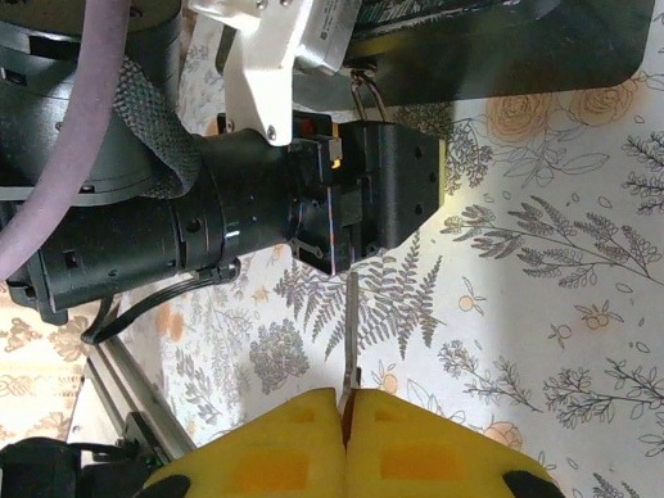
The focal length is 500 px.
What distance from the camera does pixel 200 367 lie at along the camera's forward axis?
1.514 feet

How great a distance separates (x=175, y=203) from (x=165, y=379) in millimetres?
373

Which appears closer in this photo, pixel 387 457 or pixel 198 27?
pixel 387 457

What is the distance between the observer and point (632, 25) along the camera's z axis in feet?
0.622

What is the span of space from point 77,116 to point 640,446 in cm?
21.3

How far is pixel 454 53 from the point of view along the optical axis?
206mm

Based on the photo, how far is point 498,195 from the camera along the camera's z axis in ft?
0.823

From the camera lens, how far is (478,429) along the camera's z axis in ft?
0.787

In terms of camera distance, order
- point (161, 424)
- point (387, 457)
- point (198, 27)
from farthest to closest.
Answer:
point (198, 27) > point (161, 424) > point (387, 457)

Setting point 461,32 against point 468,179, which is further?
point 468,179

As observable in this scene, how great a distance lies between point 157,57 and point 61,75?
2.6cm

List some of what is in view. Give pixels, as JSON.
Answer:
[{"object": "key", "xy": [347, 342]}]

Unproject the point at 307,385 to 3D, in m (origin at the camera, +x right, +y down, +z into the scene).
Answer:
(-0.016, 0.091, 0.341)

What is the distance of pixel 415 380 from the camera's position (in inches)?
10.74

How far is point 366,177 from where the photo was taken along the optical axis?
220 mm

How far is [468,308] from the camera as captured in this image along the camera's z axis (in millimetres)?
254

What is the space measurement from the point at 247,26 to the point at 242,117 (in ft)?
0.133

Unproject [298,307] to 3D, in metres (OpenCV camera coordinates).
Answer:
(-0.024, 0.042, 0.363)
